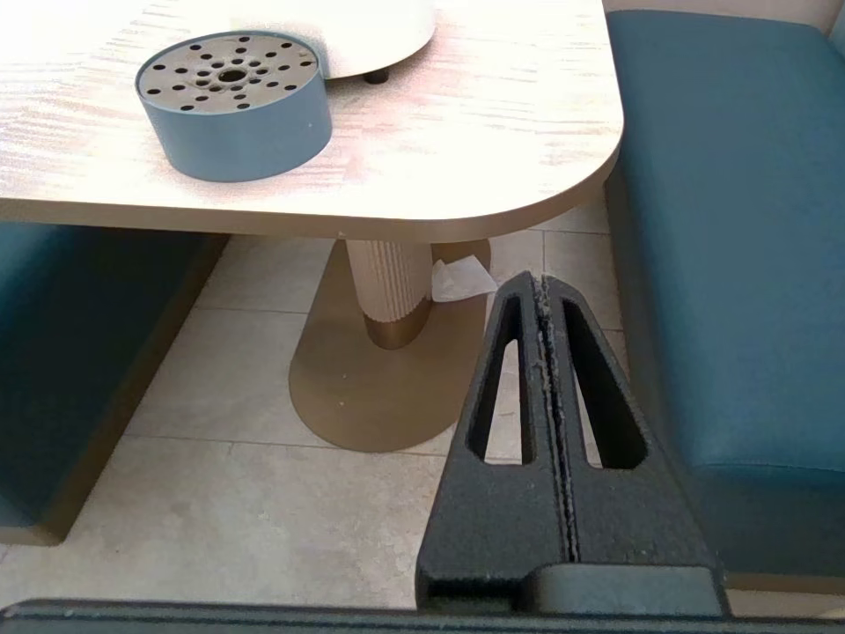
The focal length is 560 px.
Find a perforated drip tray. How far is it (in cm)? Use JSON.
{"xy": [230, 71], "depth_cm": 38.7}
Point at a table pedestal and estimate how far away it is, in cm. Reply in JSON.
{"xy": [386, 353], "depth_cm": 120.7}
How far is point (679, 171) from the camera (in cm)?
90.4
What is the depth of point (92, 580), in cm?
90.6
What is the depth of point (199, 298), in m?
1.287
